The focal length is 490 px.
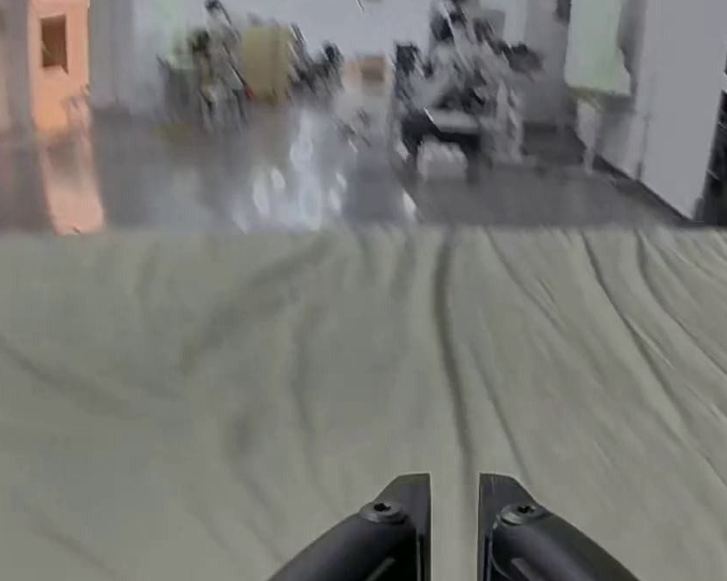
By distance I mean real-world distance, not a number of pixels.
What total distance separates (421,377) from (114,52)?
710.6 cm

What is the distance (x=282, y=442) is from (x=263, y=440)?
19 mm

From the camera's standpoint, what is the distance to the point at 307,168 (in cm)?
377.6

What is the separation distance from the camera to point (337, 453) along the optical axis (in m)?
0.45

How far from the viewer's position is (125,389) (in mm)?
532

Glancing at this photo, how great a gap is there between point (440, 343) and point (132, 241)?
670 millimetres

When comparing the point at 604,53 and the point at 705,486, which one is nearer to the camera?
the point at 705,486

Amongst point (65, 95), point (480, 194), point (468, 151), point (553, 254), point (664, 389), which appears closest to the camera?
point (664, 389)

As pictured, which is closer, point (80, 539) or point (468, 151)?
point (80, 539)

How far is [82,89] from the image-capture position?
5.96m

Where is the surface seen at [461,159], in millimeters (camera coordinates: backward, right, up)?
(-3343, 678, 928)

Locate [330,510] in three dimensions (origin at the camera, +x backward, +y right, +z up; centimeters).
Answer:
(-39.1, -3.2, -18.3)

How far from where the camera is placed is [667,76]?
2.66m

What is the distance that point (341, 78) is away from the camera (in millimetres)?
6434

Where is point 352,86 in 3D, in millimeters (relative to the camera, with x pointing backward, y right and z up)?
(-6379, -214, 2765)

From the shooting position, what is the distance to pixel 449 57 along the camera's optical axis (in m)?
3.77

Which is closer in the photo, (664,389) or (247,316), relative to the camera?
(664,389)

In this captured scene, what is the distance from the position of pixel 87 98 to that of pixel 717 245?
7369 mm

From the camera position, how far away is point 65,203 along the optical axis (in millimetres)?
3150

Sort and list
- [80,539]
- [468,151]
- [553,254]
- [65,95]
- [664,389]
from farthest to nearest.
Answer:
[65,95], [468,151], [553,254], [664,389], [80,539]

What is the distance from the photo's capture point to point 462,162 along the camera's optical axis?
3.35 metres

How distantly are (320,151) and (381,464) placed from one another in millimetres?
4159

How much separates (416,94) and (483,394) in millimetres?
3943
